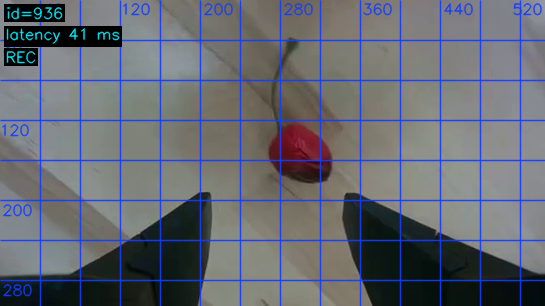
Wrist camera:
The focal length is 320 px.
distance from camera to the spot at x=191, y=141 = 127 mm
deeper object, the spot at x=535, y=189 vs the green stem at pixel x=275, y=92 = The spot at x=535, y=189
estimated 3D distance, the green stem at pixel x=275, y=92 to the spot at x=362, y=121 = 36 mm
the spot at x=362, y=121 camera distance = 127 mm
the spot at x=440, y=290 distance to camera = 64 mm
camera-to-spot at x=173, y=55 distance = 115 mm
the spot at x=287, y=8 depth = 111 mm
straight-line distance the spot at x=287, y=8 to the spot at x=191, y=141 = 61 mm
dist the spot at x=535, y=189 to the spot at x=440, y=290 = 112 mm
